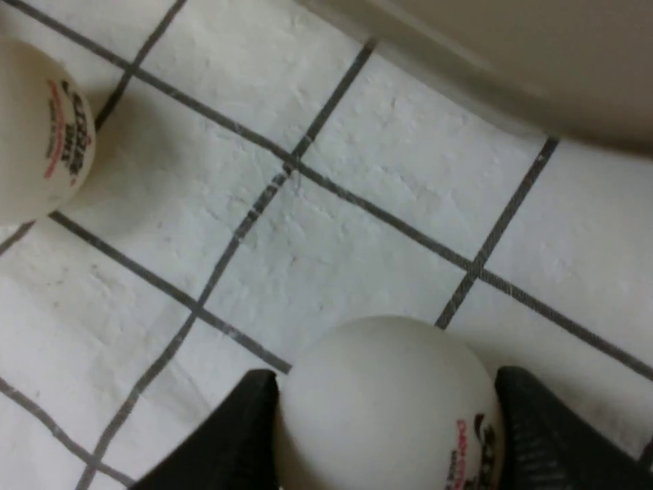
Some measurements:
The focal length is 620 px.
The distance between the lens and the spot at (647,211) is 5 in.
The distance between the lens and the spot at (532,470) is 4 in.
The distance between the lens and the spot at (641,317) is 5 in.
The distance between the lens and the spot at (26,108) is 5 in.
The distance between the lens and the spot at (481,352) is 5 in.
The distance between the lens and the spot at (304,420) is 4 in.
